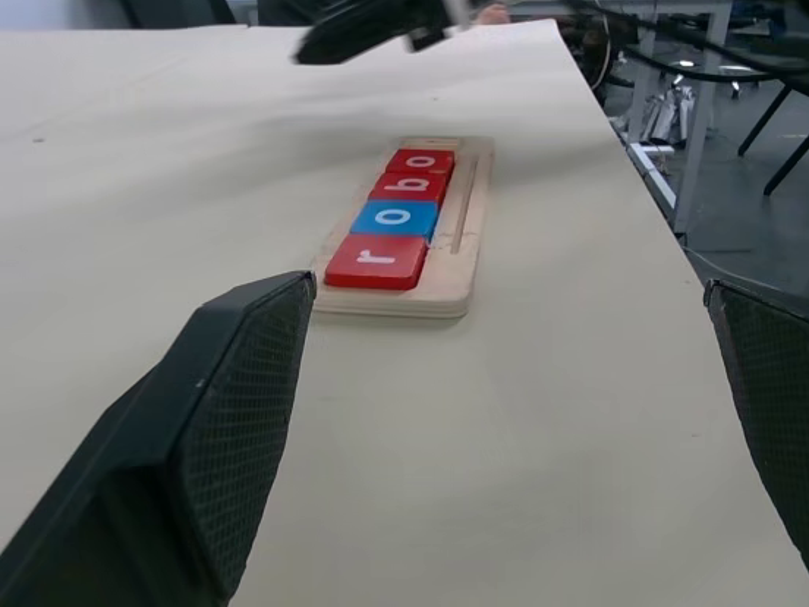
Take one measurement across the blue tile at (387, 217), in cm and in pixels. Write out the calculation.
Physical span ≈ 3.1 cm
Edge pixels: (359, 215), (435, 222)
Apparent span = √((435 - 359)² + (222 - 215)²) = 76 px
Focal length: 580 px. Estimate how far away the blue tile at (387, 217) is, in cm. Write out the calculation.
Depth = focal length × physical span / apparent span = 580 × 3.1 / 76 = 23.7 cm
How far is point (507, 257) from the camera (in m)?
0.22
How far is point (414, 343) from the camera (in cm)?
17.8
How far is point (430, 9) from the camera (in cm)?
31.3
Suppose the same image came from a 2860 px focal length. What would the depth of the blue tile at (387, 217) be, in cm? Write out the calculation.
Depth = focal length × physical span / apparent span = 2860 × 3.1 / 76 = 116.7 cm
